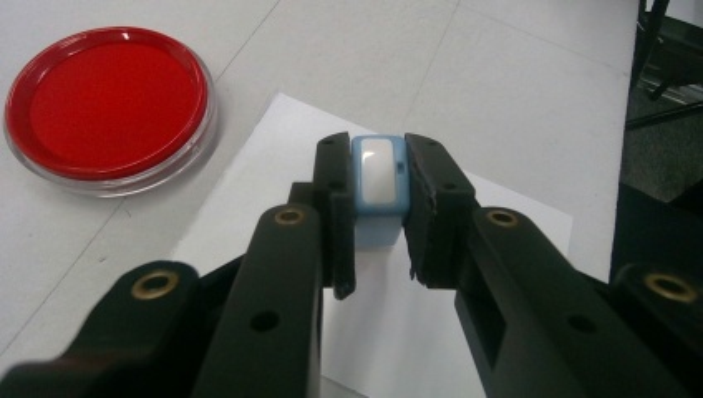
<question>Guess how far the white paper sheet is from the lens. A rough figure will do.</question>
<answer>137 millimeters.</answer>
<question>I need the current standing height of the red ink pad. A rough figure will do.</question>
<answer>15 millimeters.</answer>
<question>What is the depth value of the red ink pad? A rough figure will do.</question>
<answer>148 millimeters.</answer>
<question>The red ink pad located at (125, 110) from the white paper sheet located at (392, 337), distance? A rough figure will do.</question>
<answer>142 millimeters.</answer>
